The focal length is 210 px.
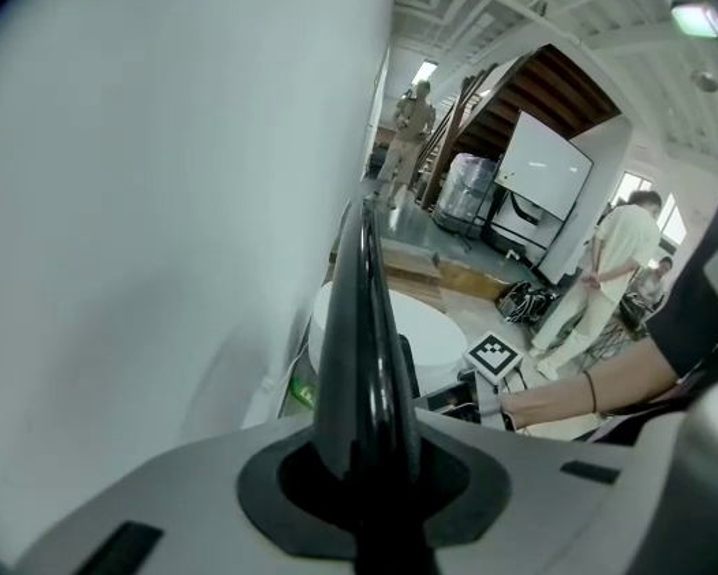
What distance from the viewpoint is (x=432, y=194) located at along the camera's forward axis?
3353 mm

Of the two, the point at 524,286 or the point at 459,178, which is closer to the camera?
the point at 524,286

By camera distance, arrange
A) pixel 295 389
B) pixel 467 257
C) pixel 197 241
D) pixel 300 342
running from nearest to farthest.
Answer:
pixel 197 241
pixel 295 389
pixel 300 342
pixel 467 257

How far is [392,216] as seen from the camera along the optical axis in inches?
106.89

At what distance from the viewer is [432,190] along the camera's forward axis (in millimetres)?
3318

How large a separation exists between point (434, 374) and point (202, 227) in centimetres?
80.7

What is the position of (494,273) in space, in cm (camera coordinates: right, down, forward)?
(146.1, -16.8, 198.7)

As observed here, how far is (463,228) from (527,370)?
1.989 metres

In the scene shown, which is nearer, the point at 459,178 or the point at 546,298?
the point at 546,298

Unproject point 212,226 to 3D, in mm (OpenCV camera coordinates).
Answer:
(-196, -85, 242)

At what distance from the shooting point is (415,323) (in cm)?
81.8

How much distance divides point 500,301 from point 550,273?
1080 mm

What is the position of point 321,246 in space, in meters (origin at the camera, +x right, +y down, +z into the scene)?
(-0.225, -0.247, 1.227)

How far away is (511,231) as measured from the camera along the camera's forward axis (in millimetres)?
2437

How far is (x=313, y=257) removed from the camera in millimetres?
1023

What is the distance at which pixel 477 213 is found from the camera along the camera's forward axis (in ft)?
7.506

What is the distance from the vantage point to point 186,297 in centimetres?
21.4

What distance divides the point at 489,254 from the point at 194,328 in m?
2.969

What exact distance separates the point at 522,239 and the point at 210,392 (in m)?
3.506

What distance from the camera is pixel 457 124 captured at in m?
2.690

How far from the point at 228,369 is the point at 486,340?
45.5 cm

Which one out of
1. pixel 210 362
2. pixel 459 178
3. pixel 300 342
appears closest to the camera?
pixel 210 362

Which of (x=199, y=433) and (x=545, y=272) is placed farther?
(x=545, y=272)
